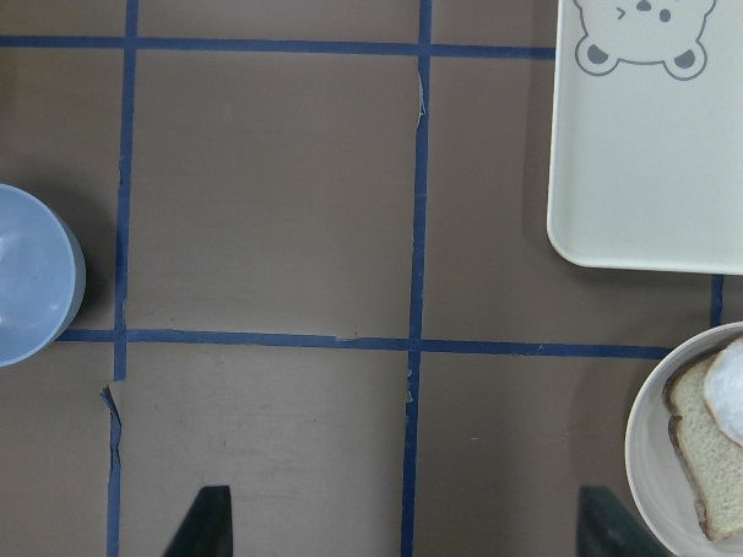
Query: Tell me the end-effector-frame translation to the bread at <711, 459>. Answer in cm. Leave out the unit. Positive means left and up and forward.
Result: -26.4, -9.9, 27.1
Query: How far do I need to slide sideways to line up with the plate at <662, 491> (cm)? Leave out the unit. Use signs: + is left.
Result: -23.1
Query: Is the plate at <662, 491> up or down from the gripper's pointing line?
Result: down
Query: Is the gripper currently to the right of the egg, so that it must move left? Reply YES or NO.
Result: NO
